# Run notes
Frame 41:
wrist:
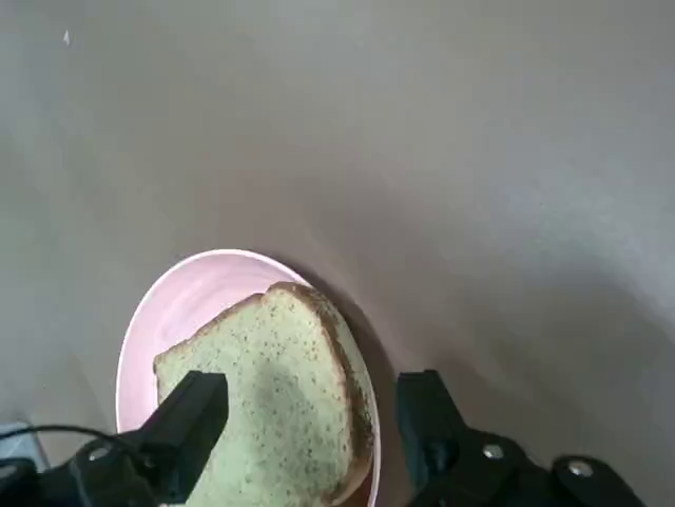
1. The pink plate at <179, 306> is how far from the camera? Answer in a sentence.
It's 27.3 cm away.
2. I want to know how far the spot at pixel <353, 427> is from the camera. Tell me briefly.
Looks like 17.8 cm.
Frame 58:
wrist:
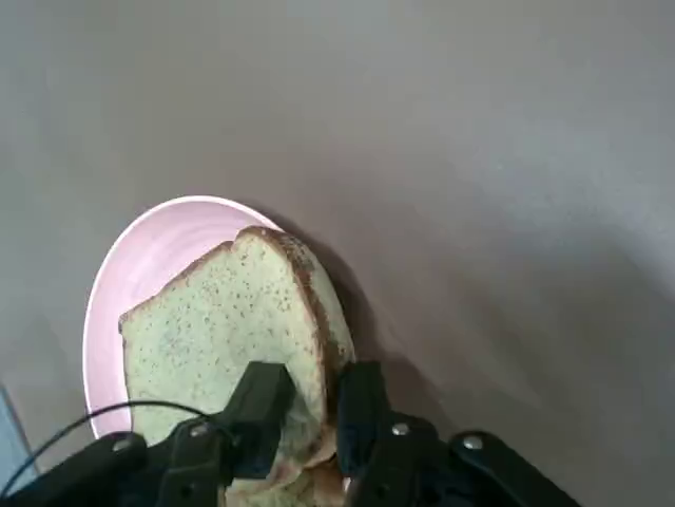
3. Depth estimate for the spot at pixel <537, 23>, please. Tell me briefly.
Roughly 16.8 cm from the viewpoint.
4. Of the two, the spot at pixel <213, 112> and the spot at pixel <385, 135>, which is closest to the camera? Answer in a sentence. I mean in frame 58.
The spot at pixel <385, 135> is closer.
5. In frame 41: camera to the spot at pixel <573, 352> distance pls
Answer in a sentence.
It's 18.1 cm away.
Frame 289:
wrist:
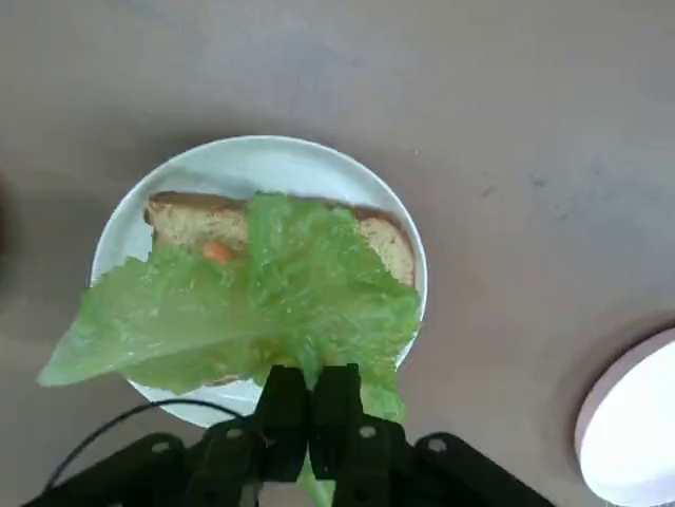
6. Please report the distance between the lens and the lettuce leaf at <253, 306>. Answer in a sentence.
It's about 14.6 cm away.
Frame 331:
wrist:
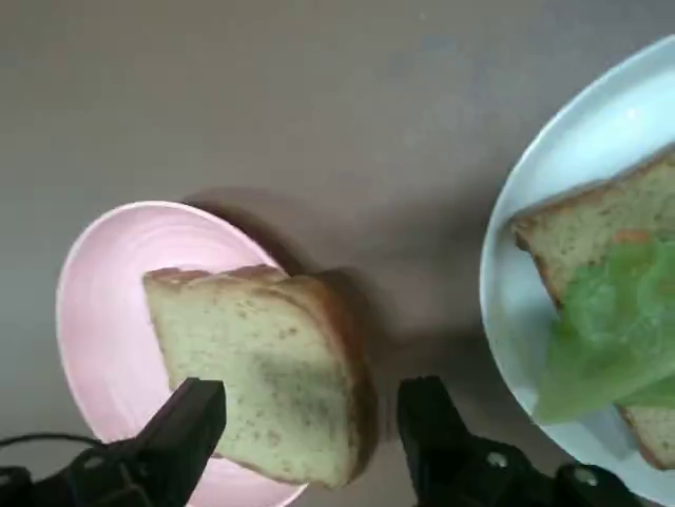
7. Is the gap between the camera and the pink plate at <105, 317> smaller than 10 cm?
No.
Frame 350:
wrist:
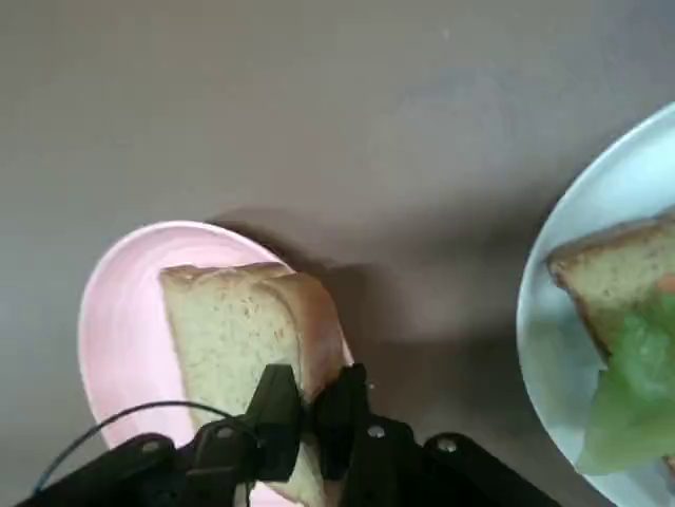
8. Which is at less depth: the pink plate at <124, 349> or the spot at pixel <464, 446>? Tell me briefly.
The spot at pixel <464, 446>, by the look of it.
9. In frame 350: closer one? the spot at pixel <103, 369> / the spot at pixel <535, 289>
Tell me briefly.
The spot at pixel <535, 289>.
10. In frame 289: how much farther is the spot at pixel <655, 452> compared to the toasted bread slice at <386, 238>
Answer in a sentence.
It's 13.3 cm deeper.
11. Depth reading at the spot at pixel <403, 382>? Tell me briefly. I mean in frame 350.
Around 21.7 cm.
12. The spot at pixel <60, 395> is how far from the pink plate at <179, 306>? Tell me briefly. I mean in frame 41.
Roughly 19.1 cm.
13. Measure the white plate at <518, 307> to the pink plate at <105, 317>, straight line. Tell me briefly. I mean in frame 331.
25.7 cm
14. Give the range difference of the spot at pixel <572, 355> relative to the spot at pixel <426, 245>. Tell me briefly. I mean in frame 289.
Around 5.3 cm deeper.
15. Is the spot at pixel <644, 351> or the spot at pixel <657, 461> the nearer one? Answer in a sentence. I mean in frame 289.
The spot at pixel <644, 351> is nearer.
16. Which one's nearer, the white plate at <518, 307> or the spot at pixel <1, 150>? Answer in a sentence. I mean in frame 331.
It's the white plate at <518, 307>.
